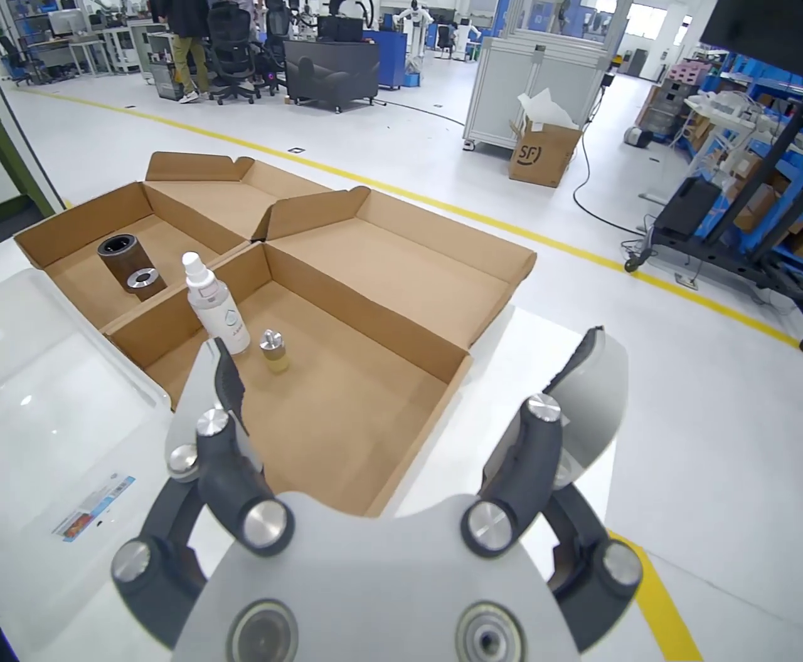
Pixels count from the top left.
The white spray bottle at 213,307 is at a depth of 30.7cm.
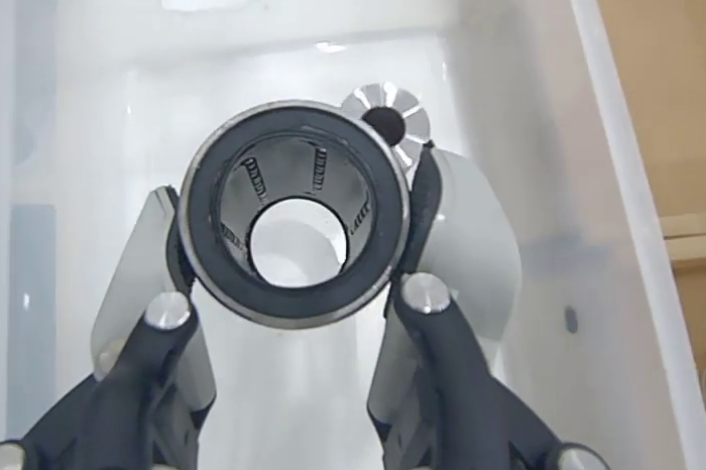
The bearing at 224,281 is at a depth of 10.2cm.
